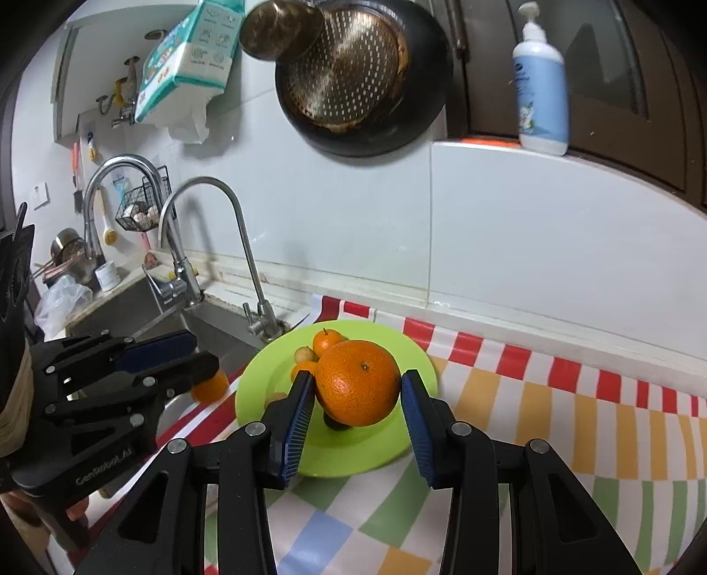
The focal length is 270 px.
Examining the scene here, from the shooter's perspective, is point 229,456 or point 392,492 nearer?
point 229,456

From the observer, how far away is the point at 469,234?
281 mm

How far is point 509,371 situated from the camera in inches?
11.29

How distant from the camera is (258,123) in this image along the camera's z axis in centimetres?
33.1

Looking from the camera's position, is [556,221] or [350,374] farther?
[556,221]

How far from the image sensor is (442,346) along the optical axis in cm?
33.4

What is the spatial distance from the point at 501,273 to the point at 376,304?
173mm

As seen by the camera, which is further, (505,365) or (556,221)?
(505,365)

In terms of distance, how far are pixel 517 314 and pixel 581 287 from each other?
0.090 meters

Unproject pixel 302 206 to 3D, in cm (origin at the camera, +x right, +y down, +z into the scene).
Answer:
(-8.2, -14.4, 37.9)

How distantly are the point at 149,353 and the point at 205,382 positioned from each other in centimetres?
4.4

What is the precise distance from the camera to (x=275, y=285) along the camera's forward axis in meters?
0.479

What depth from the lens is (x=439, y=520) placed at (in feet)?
0.528

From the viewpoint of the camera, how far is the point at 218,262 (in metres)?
0.568

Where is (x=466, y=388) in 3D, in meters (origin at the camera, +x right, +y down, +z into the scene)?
(0.122, 0.094, 0.278)

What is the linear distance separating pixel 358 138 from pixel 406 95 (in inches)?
2.90

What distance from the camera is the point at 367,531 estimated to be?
15.9cm

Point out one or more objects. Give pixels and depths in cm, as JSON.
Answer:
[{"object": "green plate", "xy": [375, 456], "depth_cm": 20.6}, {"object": "big orange", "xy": [358, 383], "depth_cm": 10.6}]
